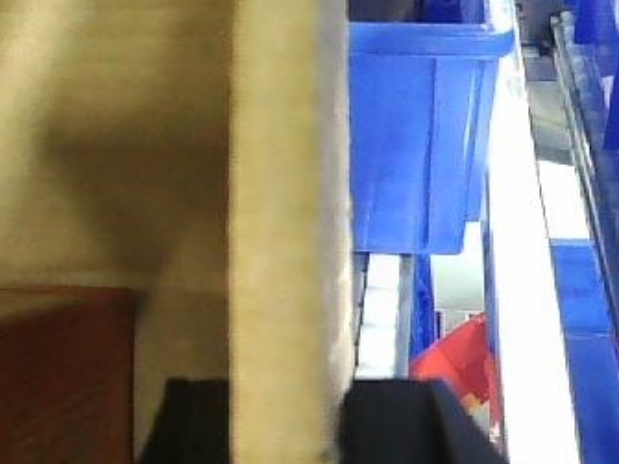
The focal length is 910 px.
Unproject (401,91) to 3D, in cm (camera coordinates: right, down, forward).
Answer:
(5.3, -8.1, 52.0)

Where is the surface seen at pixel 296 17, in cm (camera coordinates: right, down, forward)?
(-0.1, -1.7, 7.3)

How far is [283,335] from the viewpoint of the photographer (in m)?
0.073

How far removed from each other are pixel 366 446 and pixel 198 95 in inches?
6.97

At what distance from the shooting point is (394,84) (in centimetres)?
51.7

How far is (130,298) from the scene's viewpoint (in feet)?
0.854

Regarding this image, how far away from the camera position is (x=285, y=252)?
7.3cm

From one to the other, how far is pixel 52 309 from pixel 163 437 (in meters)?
0.133

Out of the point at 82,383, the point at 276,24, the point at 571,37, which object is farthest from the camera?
the point at 571,37

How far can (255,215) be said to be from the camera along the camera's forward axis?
7.3cm

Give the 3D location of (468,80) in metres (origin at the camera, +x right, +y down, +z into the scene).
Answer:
(0.089, -0.085, 0.509)

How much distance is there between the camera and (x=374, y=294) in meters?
0.612

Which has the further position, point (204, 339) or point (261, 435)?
point (204, 339)

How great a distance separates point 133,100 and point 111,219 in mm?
35

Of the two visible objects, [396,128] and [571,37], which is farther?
[571,37]

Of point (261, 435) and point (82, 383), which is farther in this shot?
point (82, 383)

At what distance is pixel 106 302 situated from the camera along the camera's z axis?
244 mm

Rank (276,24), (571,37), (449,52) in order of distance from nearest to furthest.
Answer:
(276,24), (449,52), (571,37)

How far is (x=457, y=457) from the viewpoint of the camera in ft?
0.304

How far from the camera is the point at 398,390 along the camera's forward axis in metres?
0.107

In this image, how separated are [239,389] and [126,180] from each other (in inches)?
7.74
